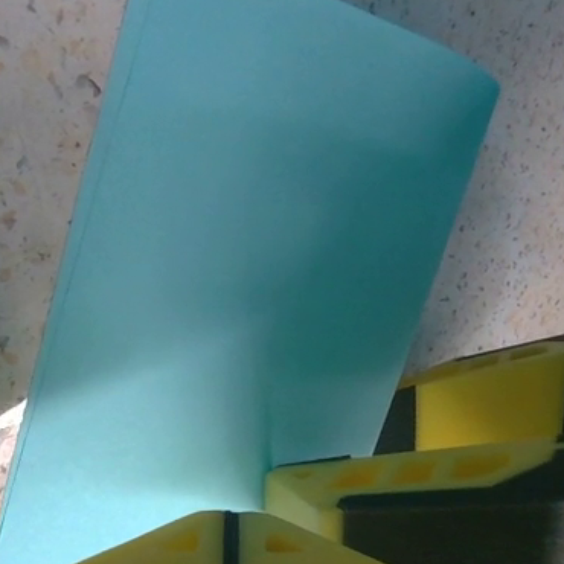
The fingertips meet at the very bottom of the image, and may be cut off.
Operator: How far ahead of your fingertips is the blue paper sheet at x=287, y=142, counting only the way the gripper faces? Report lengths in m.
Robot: The gripper's remaining advance to be level with the blue paper sheet at x=287, y=142 is 0.064 metres.
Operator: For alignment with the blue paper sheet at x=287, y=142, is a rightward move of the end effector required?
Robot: Yes.
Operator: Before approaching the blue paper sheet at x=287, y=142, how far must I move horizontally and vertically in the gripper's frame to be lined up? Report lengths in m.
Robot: In gripper coordinates, pointing the fingers straight at the blue paper sheet at x=287, y=142 calls for a shift of 0.011 metres to the right and 0.050 metres up.
